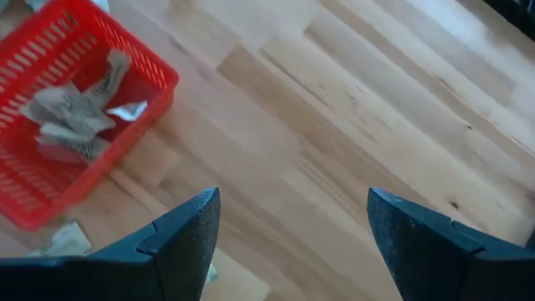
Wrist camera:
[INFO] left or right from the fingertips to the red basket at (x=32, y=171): left
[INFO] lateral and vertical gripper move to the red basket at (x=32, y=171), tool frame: left: 21 centimetres, down: 4 centimetres
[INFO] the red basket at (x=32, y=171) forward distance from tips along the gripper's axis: 11 centimetres
